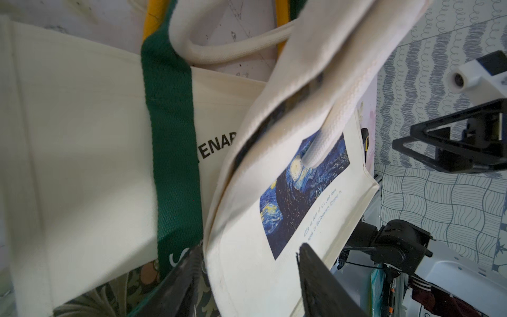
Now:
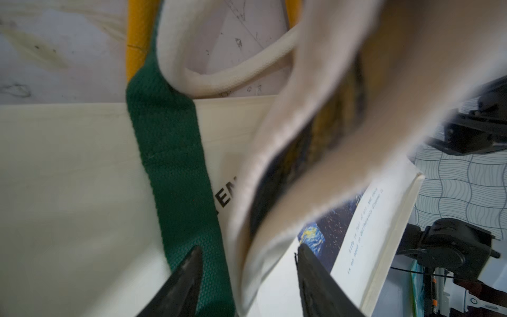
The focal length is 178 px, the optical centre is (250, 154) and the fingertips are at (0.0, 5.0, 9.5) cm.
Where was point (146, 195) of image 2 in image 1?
[145, 126]
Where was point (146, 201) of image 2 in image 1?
[145, 131]
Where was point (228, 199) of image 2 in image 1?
[208, 153]
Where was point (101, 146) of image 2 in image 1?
[118, 81]
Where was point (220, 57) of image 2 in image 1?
[216, 41]
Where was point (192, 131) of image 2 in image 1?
[186, 90]
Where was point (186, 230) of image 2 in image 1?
[172, 165]
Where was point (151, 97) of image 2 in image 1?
[160, 55]
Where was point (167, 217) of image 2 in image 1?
[159, 150]
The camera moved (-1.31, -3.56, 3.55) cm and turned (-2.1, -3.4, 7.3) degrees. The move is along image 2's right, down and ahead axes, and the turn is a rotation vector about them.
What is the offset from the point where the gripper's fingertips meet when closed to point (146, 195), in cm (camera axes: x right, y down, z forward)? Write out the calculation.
Match in image 1: (145, 126)
Lens distortion: small
With the camera's turn undone = (145, 126) rotated by (2.1, 3.4, -7.3) degrees = (155, 133)
Disparity in y = 133 − 195 = -62 px
Pixels from centre = 133 − 154 = -21 px
Depth = (focal length × move down − pixels from centre × move ahead) ÷ disparity = (178 × (-3.56) − (-21) × 3.55) ÷ (-62) = (-633.68 − (-74.55)) ÷ (-62) = -559.13 ÷ (-62) = 9.0 cm
Right of the camera = (x − centre x) × depth ÷ focal length = (146 − 250) × 9.0 ÷ 178 = -5.3 cm
Down from the camera = (y − centre y) × depth ÷ focal length = (195 − 154) × 9.0 ÷ 178 = 2.1 cm
Offset = (right, down, depth) − fingertips = (-5.3, 2.1, 9.0) − (0.0, 5.0, 9.5) = (-5.3, -2.9, -0.5) cm
Between the fingers? no
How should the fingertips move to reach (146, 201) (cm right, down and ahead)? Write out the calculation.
Match in image 1: (145, 131)
Lens distortion: small, but non-square pixels can throw off triangulation
Estimated depth ≈ 10.0 cm
Right of the camera = (x − centre x) × depth ÷ focal length = (146 − 250) × 10.0 ÷ 178 = -5.8 cm
Down from the camera = (y − centre y) × depth ÷ focal length = (201 − 154) × 10.0 ÷ 178 = 2.6 cm
Offset = (right, down, depth) − fingertips = (-5.8, 2.6, 10.0) − (0.0, 5.0, 9.5) = (-5.8, -2.4, 0.5) cm
Between the fingers? no
